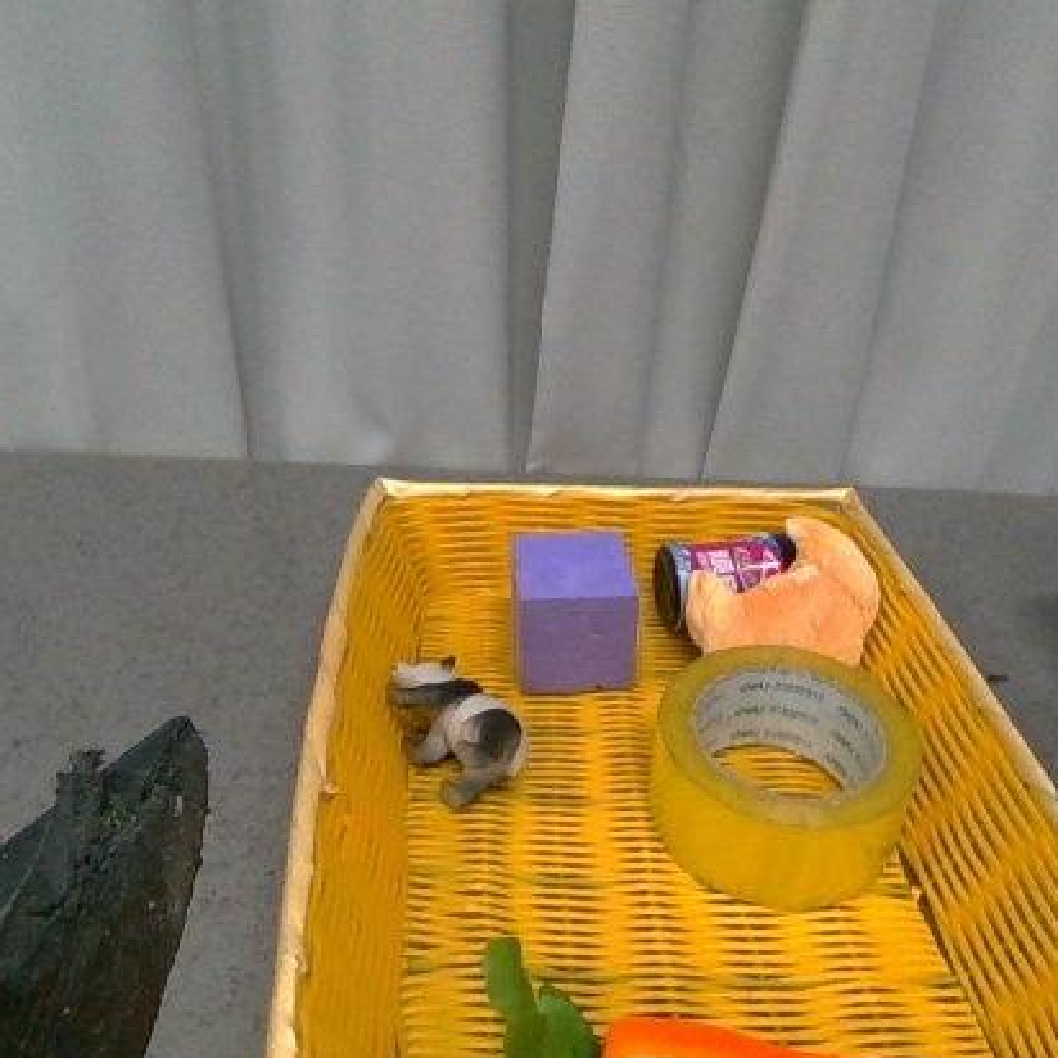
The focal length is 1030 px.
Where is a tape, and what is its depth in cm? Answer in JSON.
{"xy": [792, 851], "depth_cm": 39.8}
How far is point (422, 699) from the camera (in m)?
0.47
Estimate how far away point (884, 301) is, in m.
0.67
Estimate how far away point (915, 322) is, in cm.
67.3
